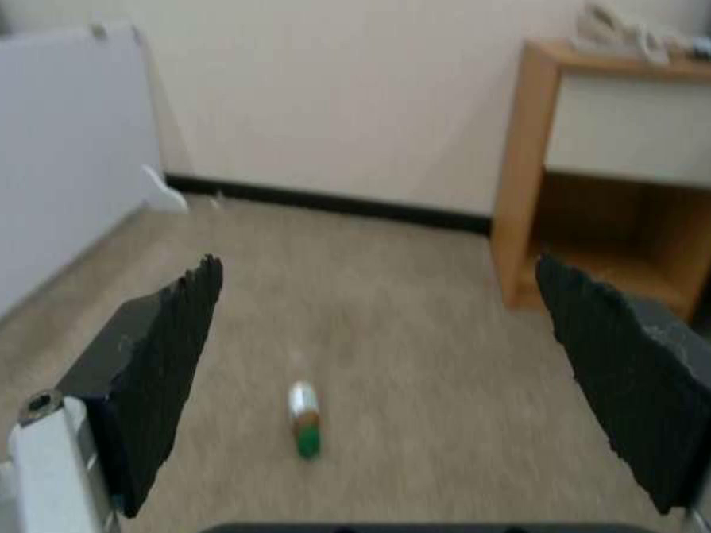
For this image, is the camera closer to the spot at pixel x=184, y=454 or not, when compared with the spot at pixel x=75, y=334?

yes

Which is farther from the spot the photo was taken from, the spot at pixel x=219, y=230 or the spot at pixel x=217, y=374?

the spot at pixel x=219, y=230

Does the spot at pixel x=566, y=238 appear closer to the camera than the spot at pixel x=285, y=169 in this picture?

yes

Give an estimate of the distance between the spot at pixel x=184, y=454 and the spot at pixel x=566, y=238.

101.5 centimeters

